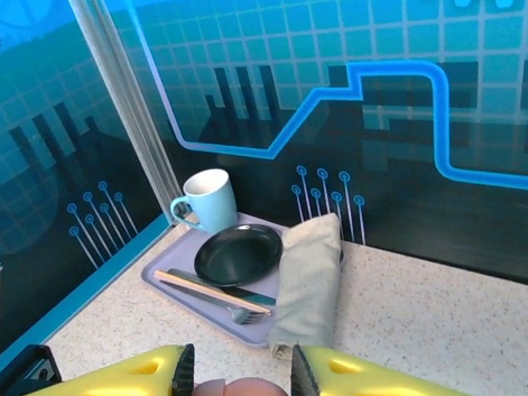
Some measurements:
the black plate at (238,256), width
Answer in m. Approximately 0.150 m.
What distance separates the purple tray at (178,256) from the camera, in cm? I'd say 79.5 cm.
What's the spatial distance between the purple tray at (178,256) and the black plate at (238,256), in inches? Estimated: 4.7 in.
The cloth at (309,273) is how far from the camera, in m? Roughly 0.638 m from the viewpoint.
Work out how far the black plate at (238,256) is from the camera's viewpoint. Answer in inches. Looks like 29.2 in.
